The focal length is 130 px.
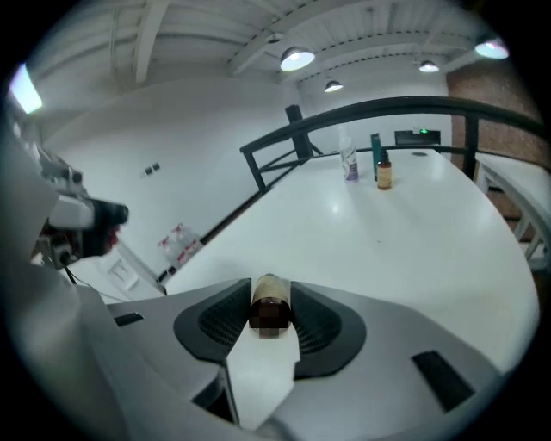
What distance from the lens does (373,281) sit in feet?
0.37

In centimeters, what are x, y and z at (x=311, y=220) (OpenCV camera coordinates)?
(7.4, 1.1, 24.5)

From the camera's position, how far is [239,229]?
322 mm

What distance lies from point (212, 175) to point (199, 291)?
2387 mm

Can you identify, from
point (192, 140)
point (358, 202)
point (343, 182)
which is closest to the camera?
point (358, 202)

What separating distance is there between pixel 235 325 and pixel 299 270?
111 millimetres

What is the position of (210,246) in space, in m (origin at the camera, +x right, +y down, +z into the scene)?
(-0.156, 0.079, 0.305)

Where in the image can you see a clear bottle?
(349, 164)

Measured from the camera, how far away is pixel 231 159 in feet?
7.63

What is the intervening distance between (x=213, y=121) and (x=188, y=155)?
0.82 metres

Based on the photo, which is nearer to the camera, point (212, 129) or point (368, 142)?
point (212, 129)

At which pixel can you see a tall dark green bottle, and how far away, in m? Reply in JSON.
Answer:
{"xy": [376, 149], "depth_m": 0.225}

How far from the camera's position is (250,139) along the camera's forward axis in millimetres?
2585

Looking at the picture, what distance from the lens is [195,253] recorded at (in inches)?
67.50

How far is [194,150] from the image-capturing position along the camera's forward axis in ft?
5.93

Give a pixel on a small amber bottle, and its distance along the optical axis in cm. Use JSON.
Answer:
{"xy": [385, 177], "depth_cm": 21.0}

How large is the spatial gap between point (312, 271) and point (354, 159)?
0.911ft

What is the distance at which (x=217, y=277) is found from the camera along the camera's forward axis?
20.9 cm

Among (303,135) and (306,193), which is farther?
(303,135)

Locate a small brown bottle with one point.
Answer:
[269,292]

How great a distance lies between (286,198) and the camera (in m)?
0.37
